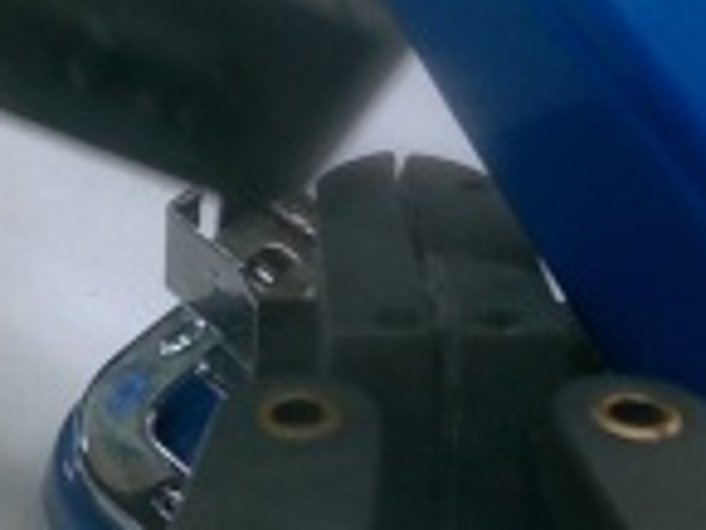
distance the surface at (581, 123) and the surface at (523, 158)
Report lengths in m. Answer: 0.005
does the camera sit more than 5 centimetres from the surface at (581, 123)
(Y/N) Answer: Y
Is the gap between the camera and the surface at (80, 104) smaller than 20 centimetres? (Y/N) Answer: Y
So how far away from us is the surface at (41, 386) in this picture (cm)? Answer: 15.2
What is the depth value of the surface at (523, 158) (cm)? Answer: 7.2
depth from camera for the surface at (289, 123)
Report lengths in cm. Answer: 9.7
